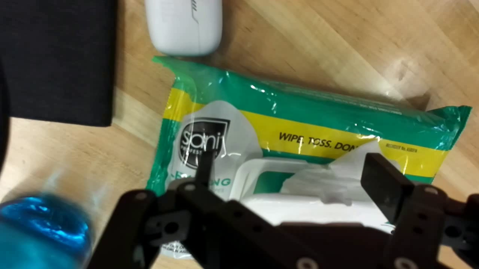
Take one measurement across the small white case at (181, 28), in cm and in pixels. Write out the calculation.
Physical size ≈ 4.6 cm
Edges: (148, 28), (222, 28)
Size in pixels = 222 - 148 = 74 px
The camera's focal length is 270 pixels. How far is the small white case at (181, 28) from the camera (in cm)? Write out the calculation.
Distance from the camera = focal length × physical size / size in pixels = 270 × 4.6 / 74 = 16.8 cm
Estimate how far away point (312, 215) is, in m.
0.165
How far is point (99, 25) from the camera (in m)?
0.177
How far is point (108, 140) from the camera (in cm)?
22.2
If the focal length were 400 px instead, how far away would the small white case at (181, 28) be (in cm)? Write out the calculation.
Distance from the camera = focal length × physical size / size in pixels = 400 × 4.6 / 74 = 24.9 cm
